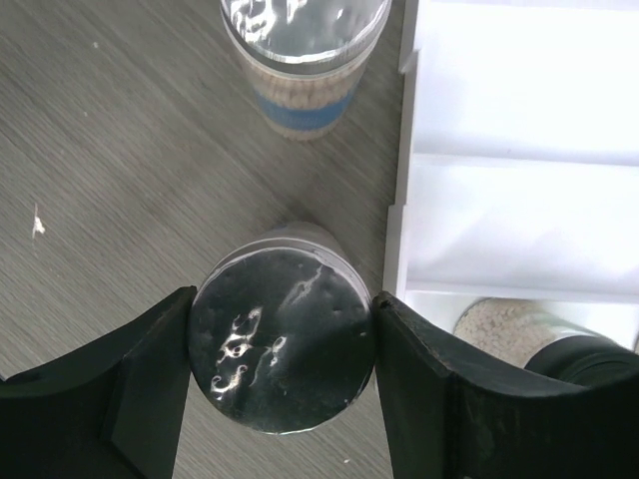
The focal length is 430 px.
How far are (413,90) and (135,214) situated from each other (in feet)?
0.636

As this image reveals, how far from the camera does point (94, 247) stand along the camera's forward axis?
28.4cm

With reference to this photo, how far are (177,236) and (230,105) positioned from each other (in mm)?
94

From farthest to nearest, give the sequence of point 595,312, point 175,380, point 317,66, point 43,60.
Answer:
point 595,312 > point 43,60 > point 317,66 > point 175,380

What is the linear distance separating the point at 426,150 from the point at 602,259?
0.138 m

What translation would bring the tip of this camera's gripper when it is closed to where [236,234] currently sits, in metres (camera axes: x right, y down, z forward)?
(-0.043, -0.024, 0.139)

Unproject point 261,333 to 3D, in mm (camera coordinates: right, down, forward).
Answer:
(-17, 27, 122)

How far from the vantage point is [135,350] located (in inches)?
3.46

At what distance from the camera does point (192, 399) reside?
0.966 ft

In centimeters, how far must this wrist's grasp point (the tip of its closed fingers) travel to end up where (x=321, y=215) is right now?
14.6

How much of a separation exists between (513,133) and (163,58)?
233 millimetres

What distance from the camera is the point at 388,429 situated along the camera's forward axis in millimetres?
121

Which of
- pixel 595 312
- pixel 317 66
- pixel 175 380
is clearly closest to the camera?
pixel 175 380

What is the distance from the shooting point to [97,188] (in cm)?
28.1

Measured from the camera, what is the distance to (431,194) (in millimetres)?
287

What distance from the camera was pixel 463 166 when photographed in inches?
11.29

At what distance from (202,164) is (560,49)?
0.793 feet

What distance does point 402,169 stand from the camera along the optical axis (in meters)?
0.264

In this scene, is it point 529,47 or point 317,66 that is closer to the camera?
point 317,66

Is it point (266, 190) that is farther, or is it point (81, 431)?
point (266, 190)

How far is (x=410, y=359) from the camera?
0.098 m

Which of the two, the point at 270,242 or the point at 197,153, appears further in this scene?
the point at 197,153

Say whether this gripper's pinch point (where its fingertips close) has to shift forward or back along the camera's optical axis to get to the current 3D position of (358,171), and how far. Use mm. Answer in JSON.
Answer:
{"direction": "forward", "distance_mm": 139}

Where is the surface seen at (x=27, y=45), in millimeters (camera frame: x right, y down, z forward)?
(-194, -129, 273)

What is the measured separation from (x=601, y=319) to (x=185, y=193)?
0.291m

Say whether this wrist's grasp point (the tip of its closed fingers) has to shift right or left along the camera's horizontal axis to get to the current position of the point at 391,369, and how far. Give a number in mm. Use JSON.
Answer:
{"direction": "right", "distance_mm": 33}

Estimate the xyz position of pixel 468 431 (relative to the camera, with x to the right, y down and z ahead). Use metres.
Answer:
(0.023, 0.030, 0.067)
